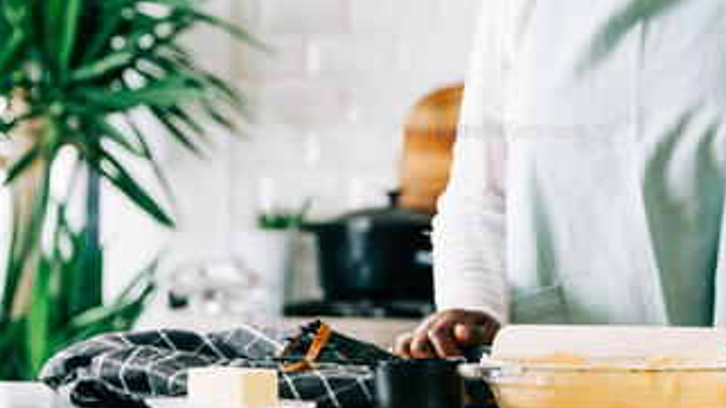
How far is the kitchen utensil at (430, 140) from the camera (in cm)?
410.9
